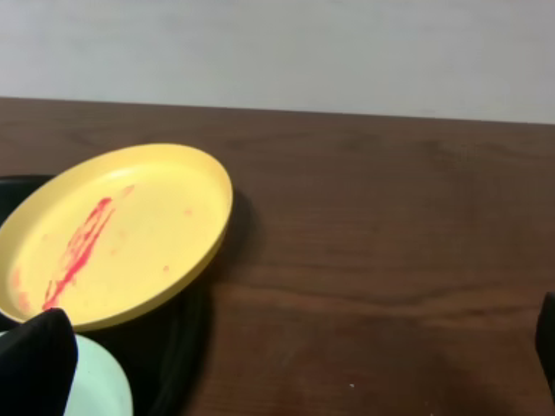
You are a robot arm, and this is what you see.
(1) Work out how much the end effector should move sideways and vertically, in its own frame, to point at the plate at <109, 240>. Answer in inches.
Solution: Left 5.4 in, then down 4.8 in
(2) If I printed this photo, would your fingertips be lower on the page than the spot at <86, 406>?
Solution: No
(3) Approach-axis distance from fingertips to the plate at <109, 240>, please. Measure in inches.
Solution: 8.8 in
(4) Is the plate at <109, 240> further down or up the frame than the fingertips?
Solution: Up
